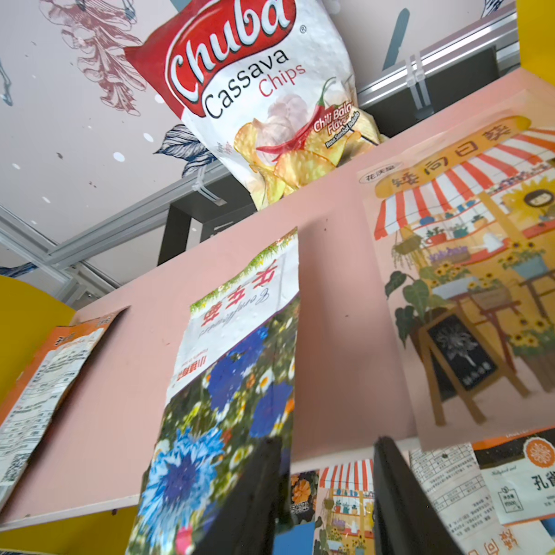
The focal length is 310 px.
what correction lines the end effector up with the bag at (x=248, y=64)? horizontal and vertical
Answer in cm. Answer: Left by 6.5 cm, up by 11.8 cm
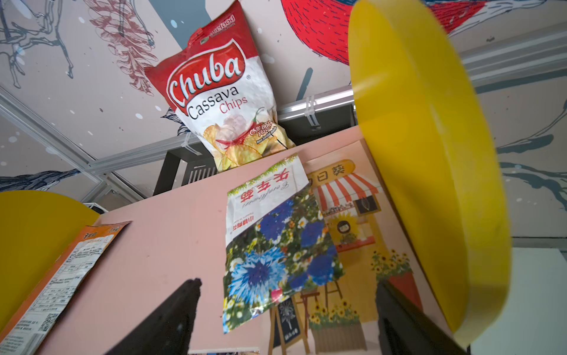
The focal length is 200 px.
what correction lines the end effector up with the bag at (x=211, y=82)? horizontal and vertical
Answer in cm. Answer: Left by 11.0 cm, up by 7.2 cm
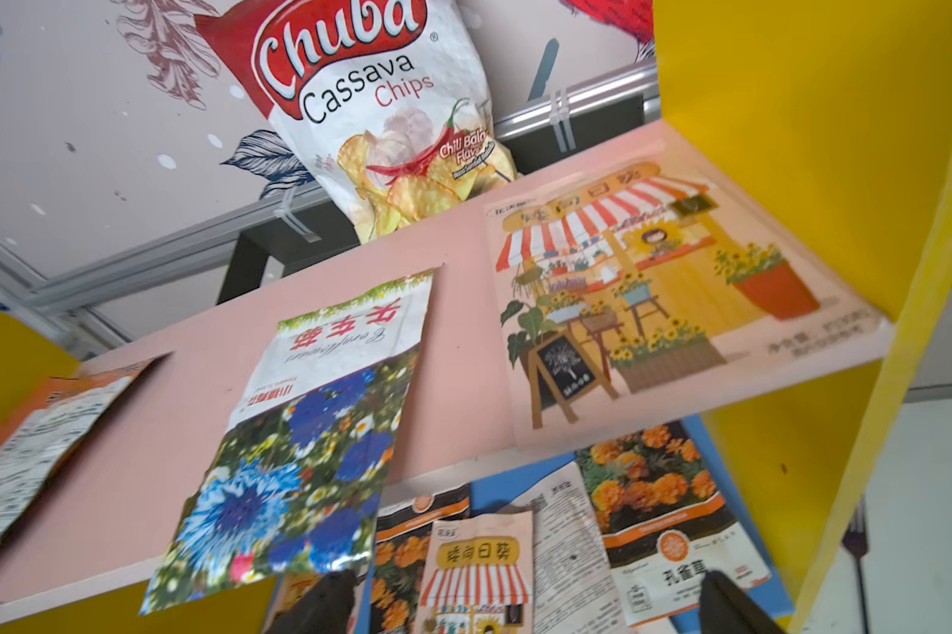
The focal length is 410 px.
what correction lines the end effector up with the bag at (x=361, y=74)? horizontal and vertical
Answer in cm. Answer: Left by 11.2 cm, up by 12.3 cm
